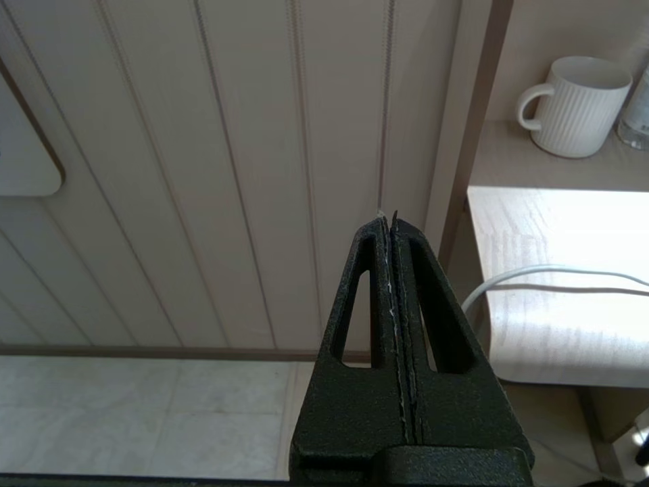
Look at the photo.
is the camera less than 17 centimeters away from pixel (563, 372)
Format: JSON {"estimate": false}
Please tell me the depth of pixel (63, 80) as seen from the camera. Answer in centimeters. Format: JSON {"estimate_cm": 60.6}
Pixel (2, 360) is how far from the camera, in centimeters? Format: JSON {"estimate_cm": 114.5}
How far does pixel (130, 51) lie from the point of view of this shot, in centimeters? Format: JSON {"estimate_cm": 57.2}
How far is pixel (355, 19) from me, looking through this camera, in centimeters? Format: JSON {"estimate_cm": 52.8}
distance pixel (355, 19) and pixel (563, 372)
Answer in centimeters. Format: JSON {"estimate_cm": 44.4}
